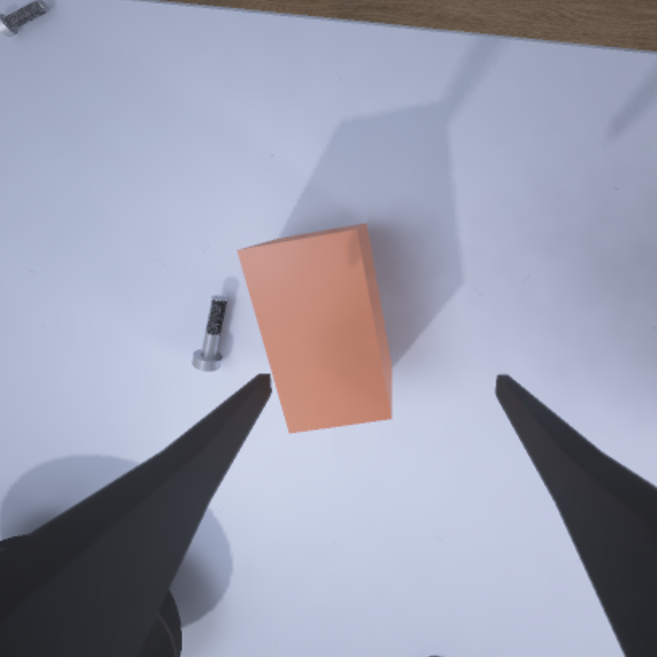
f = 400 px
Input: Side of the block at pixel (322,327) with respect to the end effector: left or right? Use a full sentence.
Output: Compared with the jaws, the block at pixel (322,327) is off to the left.
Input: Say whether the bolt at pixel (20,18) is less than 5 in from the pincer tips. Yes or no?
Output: no
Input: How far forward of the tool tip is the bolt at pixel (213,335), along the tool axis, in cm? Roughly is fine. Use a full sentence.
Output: Looking down the gripper's axis, the fingertips are behind the bolt at pixel (213,335) by 11 cm.
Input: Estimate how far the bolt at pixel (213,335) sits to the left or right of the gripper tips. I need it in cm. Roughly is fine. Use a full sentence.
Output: The side offset from the fingertips to the bolt at pixel (213,335) works out to 12 cm left.
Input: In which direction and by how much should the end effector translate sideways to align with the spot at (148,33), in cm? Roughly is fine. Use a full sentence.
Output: The horizontal offset in the image from the tool tip to the spot at (148,33) is 13 cm left.
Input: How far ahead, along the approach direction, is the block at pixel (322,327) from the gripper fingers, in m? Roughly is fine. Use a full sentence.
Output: Projected onto the approach axis, the distance from the fingertips to the block at pixel (322,327) comes to 0.05 m.
